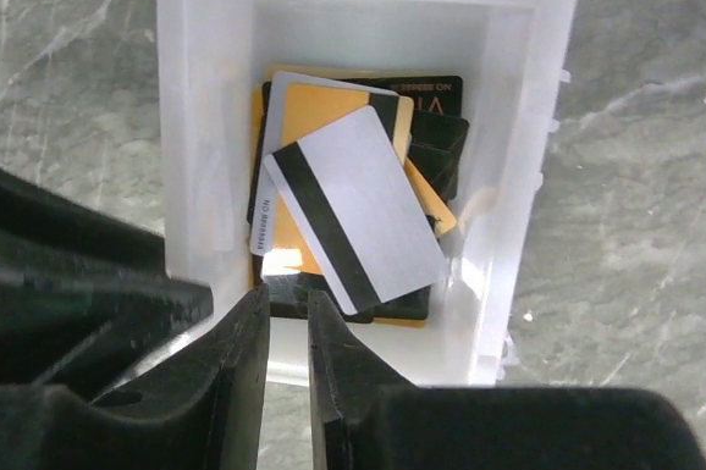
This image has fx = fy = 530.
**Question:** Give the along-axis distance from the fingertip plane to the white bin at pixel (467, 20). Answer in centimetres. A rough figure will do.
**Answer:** 13 centimetres forward.

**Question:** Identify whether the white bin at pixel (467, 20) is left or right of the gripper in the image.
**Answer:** Right!

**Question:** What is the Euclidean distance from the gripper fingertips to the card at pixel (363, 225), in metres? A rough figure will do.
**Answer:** I'd put it at 0.09 metres.

